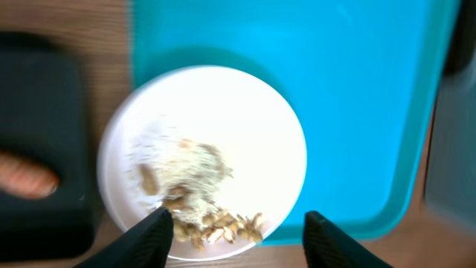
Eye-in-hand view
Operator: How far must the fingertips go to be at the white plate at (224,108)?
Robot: 5.6 inches
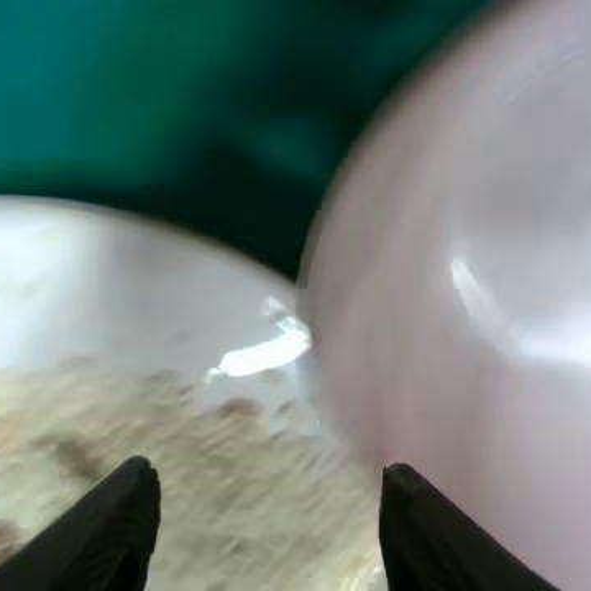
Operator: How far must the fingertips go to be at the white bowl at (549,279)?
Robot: 2.9 inches
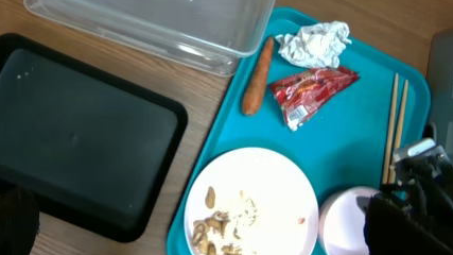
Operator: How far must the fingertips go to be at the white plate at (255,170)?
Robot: 15.9 inches
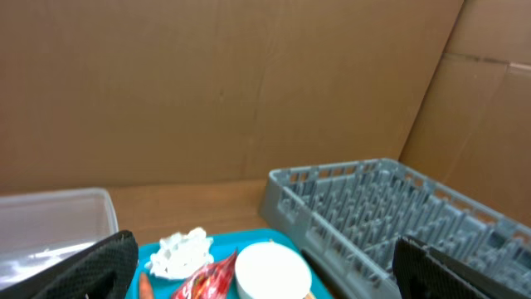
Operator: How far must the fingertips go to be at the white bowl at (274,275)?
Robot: 14.3 inches
